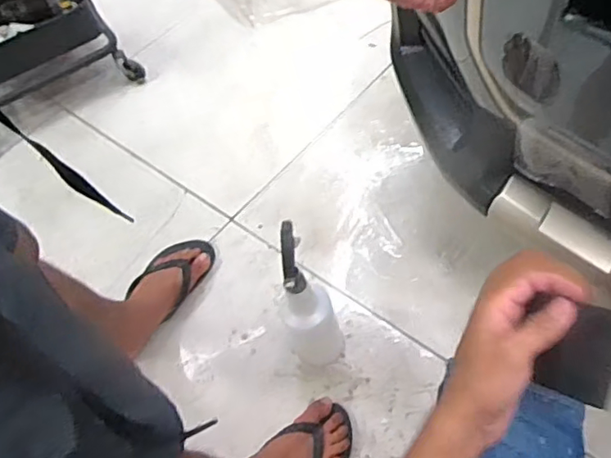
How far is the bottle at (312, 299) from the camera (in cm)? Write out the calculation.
Opposite edges: (282, 222), (330, 365)
True span ≈ 24.8 cm
Apparent span = √((330 − 282)² + (365 − 222)²) = 151 px
Focal length ≈ 560 px
Depth = focal length × true span / apparent span = 560 × 24.8 / 151 = 92.0 cm
